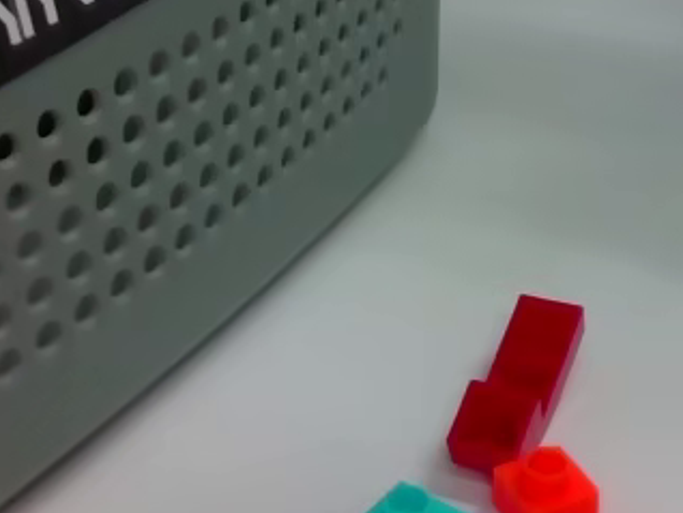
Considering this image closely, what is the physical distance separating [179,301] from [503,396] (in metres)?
0.074

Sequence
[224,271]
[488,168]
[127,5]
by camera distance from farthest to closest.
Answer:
[488,168] → [224,271] → [127,5]

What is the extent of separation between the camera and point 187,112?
0.273m

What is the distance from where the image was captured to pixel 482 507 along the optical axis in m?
0.265

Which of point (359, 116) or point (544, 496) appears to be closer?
point (544, 496)

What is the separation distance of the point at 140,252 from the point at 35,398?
36 mm

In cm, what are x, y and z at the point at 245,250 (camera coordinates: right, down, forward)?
(-2.2, -0.2, 30.8)

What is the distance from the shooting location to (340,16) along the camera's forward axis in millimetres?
318

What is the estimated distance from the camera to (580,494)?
0.252m

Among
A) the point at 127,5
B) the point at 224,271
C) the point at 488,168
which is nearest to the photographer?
the point at 127,5

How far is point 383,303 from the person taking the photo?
327mm

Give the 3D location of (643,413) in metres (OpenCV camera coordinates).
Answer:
(0.066, 0.035, 0.286)

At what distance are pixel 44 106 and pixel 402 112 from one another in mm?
148

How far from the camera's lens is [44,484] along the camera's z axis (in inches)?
10.96

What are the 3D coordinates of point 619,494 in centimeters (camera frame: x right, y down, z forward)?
(5.6, 4.8, 26.5)

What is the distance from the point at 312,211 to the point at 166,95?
7.4 cm

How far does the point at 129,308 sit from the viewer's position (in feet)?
0.901

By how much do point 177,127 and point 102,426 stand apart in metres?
0.070

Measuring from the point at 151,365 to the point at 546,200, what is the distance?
132 millimetres

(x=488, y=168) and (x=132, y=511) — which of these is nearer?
(x=132, y=511)

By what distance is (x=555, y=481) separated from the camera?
0.254 meters

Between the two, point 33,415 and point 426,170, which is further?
point 426,170

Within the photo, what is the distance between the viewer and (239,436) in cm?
28.8
